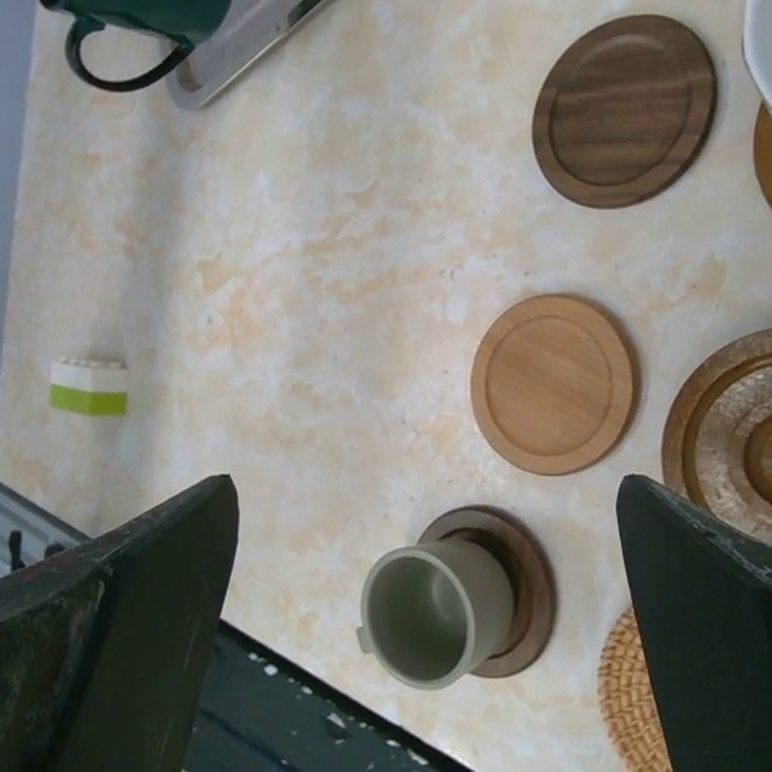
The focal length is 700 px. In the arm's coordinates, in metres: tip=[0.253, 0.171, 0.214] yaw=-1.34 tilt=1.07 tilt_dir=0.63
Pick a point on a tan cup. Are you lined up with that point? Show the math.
Tan cup: at (438, 610)
Going straight down, the gripper lands at: (682, 464)
Offset right in the picture ~ -0.129 m
Offset up in the picture ~ -0.080 m
Picture right, in the arm's axes = (cos(yaw), sin(yaw)) = (cos(-1.34), sin(-1.34)) = (0.229, -0.973)
Picture up, in the arm's axes = (-sin(yaw), cos(yaw)) = (0.973, 0.229)
Move = offset right * picture right + offset up * picture up = -0.129 * (0.229, -0.973) + (-0.080) * (0.973, 0.229) = (-0.107, 0.107) m
Goal = tip + move = (0.253, 0.171) + (-0.107, 0.107) = (0.146, 0.278) m
Distance to move = sqrt((-0.107)**2 + 0.107**2) = 0.151 m
Lined up (within 0.02 m)? 0.151 >= 0.02, so no
